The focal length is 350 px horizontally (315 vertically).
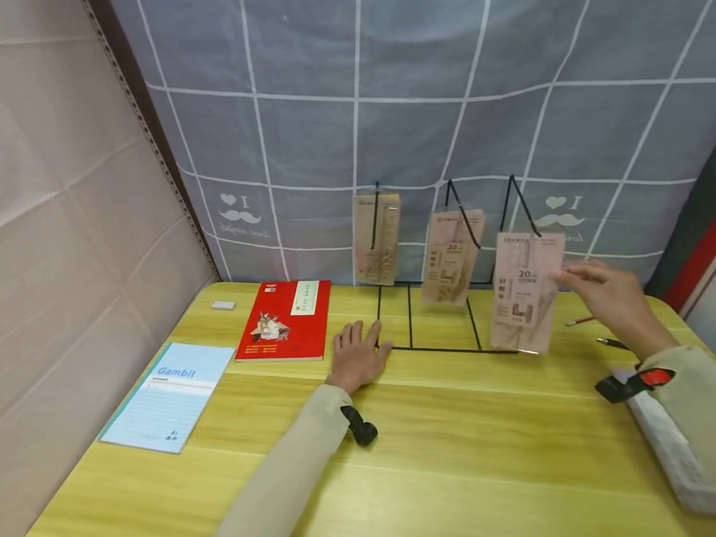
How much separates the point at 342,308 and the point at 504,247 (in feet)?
1.185

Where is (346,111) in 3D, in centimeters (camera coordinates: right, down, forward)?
(-1.7, -26.3, 52.1)

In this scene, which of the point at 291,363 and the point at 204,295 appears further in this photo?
the point at 204,295

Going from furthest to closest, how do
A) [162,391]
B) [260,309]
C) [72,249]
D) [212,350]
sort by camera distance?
[260,309] → [212,350] → [162,391] → [72,249]

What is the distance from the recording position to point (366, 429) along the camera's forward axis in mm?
501

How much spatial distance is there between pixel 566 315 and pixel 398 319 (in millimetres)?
328

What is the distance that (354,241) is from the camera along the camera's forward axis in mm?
687

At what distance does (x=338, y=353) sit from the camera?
24.30 inches

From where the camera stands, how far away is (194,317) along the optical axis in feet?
2.432

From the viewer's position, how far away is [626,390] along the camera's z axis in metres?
0.389

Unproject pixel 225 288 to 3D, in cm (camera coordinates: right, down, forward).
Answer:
(-32.2, 5.3, 83.6)

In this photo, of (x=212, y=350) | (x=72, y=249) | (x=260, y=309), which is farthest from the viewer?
(x=260, y=309)

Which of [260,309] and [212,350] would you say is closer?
[212,350]

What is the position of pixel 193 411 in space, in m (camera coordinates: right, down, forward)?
(-0.271, 0.261, 0.564)

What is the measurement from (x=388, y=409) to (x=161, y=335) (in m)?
0.505

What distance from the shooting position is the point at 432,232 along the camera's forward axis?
583mm

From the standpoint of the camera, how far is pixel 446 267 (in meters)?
0.615

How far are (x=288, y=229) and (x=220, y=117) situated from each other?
249mm

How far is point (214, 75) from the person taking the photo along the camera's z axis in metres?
0.523

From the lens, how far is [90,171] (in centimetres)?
53.6

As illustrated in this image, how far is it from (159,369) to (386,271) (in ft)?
1.551

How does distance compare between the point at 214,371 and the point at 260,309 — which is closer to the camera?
the point at 214,371

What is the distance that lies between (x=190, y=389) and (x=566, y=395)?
618 millimetres
